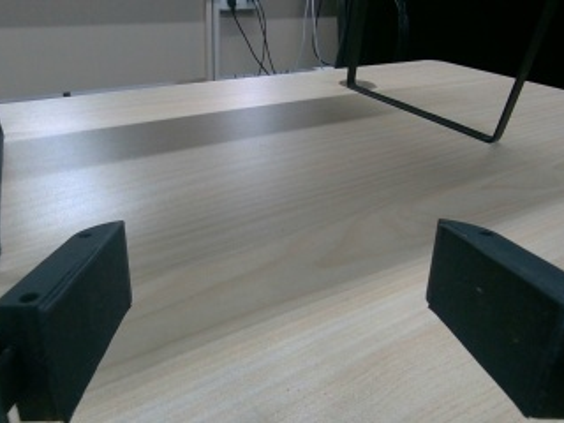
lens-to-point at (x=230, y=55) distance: 79.4 inches.
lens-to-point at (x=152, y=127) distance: 16.7 inches.
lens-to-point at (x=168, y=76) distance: 77.3 inches.
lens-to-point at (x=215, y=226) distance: 10.6 inches.
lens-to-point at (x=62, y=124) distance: 16.3 inches.
